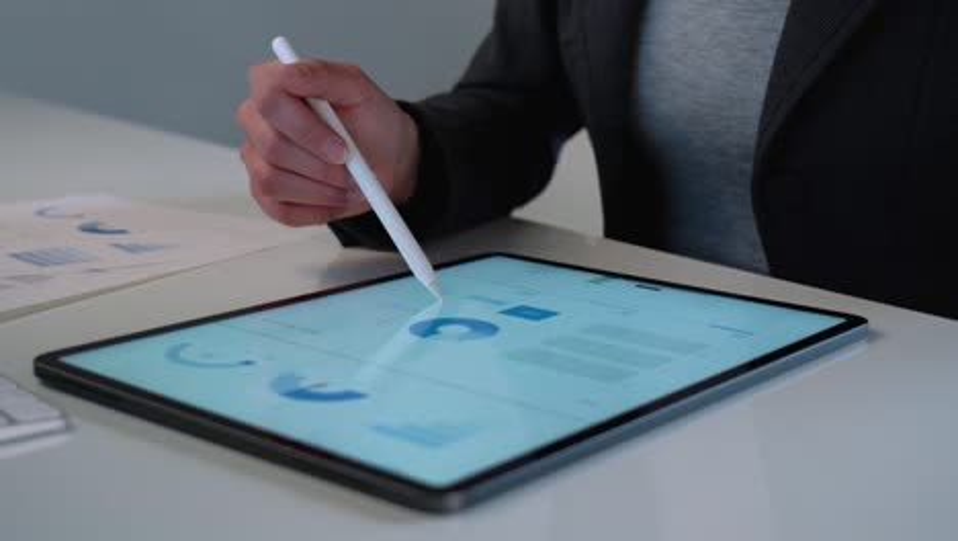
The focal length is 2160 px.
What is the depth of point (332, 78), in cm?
103.3
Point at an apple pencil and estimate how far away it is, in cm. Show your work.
Position in the image: (369, 185)
Opposite edges: (277, 37), (441, 298)
Apparent span = √((441 - 277)² + (298 - 37)²) = 308 px
Real span ≈ 14.2 cm
Depth = focal length × real span / apparent span = 2160 × 14.2 / 308 = 99.6 cm
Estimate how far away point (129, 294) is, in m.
1.002
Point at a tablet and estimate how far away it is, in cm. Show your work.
Position in the image: (447, 371)
Opposite edges: (41, 378), (864, 328)
Apparent span = √((864 - 41)² + (378 - 328)²) = 825 px
Real span ≈ 32.5 cm
Depth = focal length × real span / apparent span = 2160 × 32.5 / 825 = 85.1 cm
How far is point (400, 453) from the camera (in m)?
0.768
